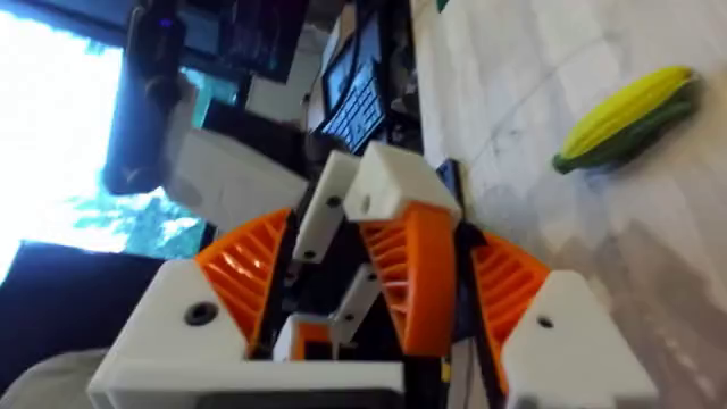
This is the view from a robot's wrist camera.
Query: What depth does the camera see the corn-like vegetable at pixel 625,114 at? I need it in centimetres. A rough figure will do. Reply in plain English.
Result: From where the picture was taken, the corn-like vegetable at pixel 625,114 is about 25 cm away.
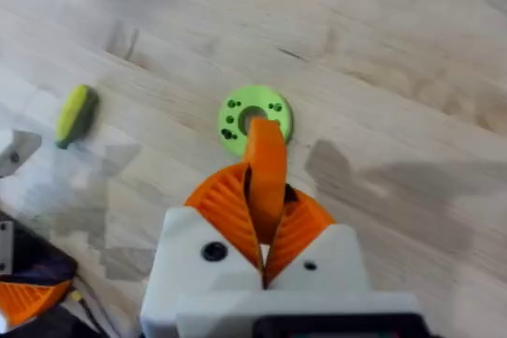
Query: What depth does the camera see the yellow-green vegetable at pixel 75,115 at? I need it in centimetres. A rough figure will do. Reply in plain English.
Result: From where the picture was taken, the yellow-green vegetable at pixel 75,115 is about 46 cm away.
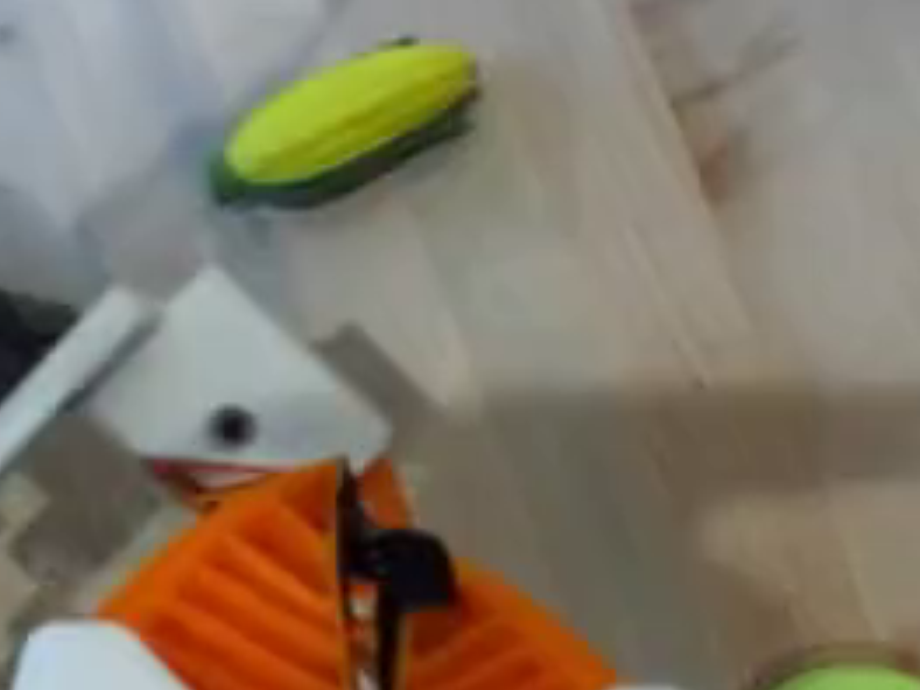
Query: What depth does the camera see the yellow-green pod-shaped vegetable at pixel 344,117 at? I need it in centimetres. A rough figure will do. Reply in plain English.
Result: From where the picture was taken, the yellow-green pod-shaped vegetable at pixel 344,117 is about 40 cm away.
